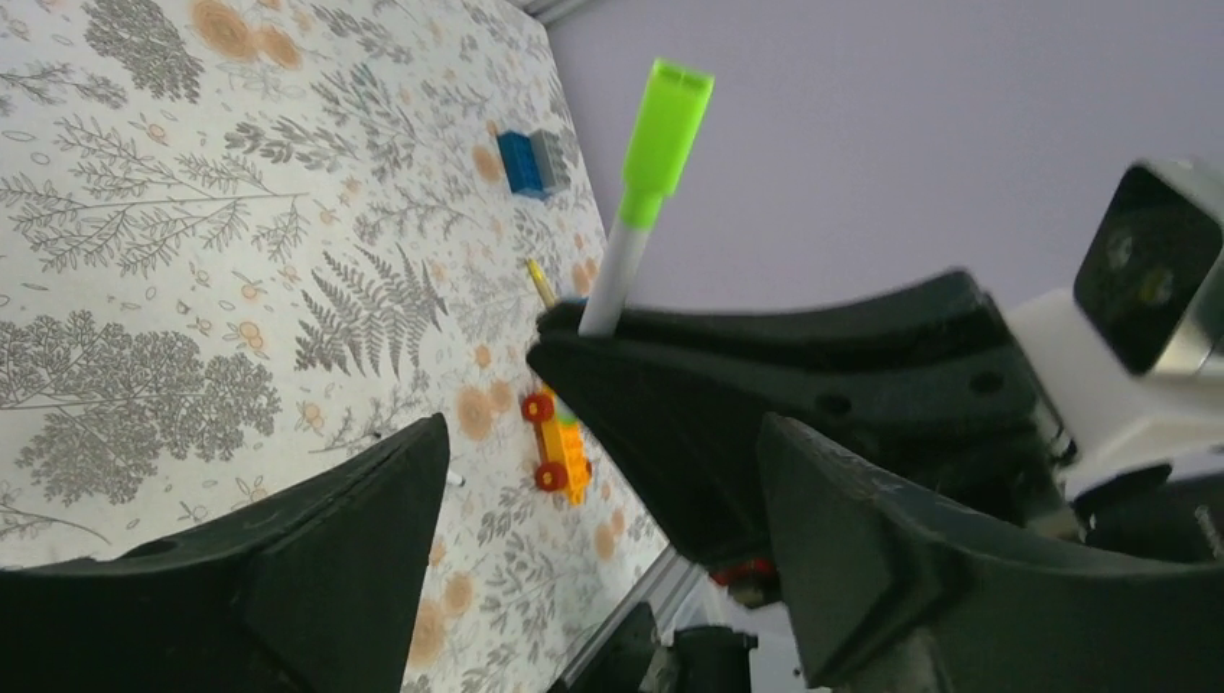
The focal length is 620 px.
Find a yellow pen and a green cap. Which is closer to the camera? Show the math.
Yellow pen: pixel (533, 266), depth ≈ 65.8 cm
Green cap: pixel (669, 114), depth ≈ 12.6 cm
Depths: 12.6 < 65.8
Closer: green cap
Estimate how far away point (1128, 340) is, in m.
0.15
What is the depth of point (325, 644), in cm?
8.3
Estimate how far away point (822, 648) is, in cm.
10.3
